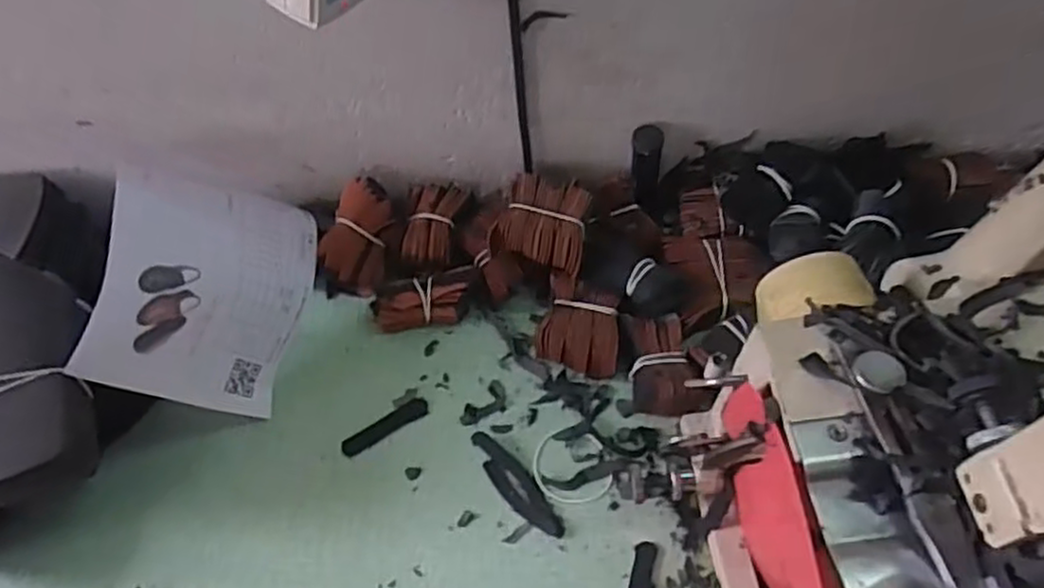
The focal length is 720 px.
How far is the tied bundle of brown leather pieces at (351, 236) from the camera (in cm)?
57.4
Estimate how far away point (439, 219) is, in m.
0.569
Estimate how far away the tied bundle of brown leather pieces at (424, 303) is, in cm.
56.3
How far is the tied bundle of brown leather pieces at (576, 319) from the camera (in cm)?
54.6
